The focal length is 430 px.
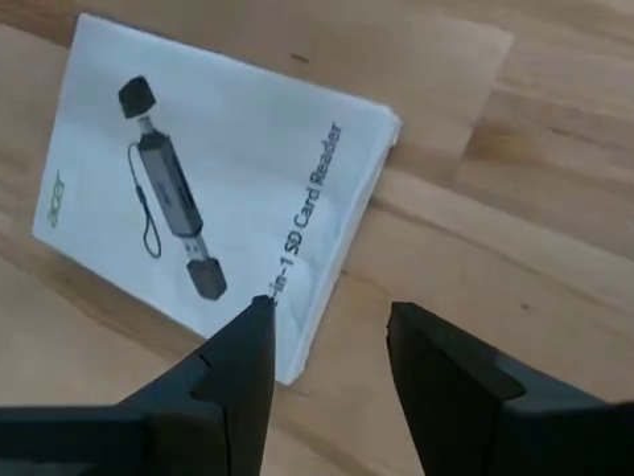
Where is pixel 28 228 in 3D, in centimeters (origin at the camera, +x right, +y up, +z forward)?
(-12.8, 0.4, 18.2)

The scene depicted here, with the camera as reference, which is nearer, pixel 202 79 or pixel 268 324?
pixel 268 324

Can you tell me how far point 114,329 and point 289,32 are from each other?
0.13m

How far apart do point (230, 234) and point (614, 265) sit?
0.342 feet

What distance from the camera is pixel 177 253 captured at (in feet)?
0.45

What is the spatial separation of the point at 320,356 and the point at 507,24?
110 mm

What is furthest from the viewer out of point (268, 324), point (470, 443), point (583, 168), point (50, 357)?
point (50, 357)

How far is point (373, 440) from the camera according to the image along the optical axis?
0.14 m

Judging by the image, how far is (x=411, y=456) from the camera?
0.13 metres

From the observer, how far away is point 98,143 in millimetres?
145

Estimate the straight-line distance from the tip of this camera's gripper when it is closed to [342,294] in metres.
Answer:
0.03

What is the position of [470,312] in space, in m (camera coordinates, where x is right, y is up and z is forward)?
(0.044, -0.021, 0.123)

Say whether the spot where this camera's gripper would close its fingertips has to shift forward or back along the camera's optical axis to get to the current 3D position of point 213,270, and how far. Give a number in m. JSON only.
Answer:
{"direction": "forward", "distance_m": 0.024}

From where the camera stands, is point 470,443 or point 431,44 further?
point 431,44

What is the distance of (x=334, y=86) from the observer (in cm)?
13.2

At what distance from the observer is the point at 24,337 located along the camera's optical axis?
188 millimetres

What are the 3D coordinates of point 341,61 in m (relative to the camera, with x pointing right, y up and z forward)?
(0.007, 0.054, 0.131)

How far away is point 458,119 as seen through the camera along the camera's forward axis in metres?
0.12

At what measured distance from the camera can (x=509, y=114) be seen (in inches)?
4.59

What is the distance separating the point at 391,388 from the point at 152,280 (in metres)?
0.09

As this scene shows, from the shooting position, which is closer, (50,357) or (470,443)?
(470,443)

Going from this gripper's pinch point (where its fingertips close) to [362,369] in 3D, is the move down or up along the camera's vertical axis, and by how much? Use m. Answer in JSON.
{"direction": "down", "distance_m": 0.022}

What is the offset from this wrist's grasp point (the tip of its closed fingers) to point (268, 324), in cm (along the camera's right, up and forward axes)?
(-1.5, 0.1, -1.9)

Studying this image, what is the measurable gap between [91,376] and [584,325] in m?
0.18

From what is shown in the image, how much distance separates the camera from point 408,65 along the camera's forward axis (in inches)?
4.89

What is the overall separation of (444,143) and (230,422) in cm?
9.5

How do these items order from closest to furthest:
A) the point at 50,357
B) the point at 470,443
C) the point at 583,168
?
the point at 470,443, the point at 583,168, the point at 50,357
